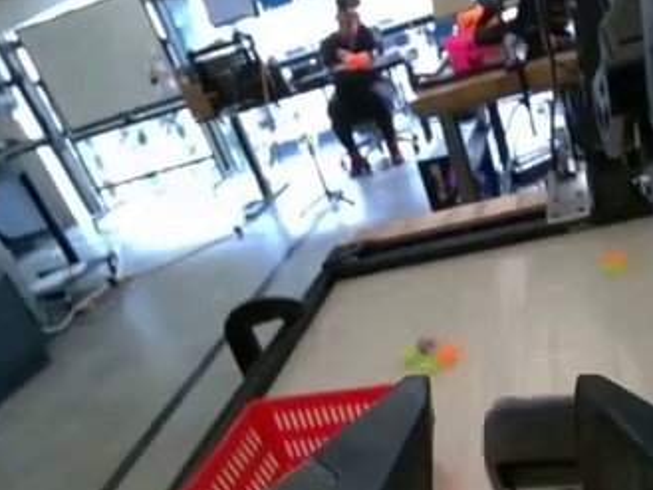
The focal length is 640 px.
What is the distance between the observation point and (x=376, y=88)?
333.3cm

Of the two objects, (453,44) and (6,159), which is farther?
(6,159)

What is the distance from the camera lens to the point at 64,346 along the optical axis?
2.908m

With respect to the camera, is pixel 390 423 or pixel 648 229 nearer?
pixel 390 423

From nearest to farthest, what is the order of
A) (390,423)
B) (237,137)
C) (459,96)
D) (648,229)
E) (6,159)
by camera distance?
(390,423)
(648,229)
(459,96)
(6,159)
(237,137)

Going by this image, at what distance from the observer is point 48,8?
401.4cm

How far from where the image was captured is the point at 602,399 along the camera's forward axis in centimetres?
8.7

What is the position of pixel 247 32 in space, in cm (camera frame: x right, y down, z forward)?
(-36.0, -101.6, 328.8)

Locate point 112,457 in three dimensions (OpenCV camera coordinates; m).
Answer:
(-0.599, 0.607, 1.913)

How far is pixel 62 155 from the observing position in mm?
4017

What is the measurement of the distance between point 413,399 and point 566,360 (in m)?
0.441

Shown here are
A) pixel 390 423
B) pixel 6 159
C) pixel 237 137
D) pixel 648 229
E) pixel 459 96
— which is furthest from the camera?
pixel 237 137

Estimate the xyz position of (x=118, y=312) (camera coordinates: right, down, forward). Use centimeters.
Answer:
(-91.4, 31.0, 307.1)

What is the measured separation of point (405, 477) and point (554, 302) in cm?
53.9

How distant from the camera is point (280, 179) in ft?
12.374

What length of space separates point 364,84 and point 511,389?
301.7cm

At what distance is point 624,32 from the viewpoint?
0.660 feet

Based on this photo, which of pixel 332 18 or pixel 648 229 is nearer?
pixel 648 229

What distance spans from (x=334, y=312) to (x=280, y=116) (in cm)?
309.0

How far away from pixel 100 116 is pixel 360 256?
138.38 inches

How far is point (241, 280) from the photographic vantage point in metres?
2.874

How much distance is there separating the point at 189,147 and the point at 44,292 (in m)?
1.182

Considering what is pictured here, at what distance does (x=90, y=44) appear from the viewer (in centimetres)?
390.1
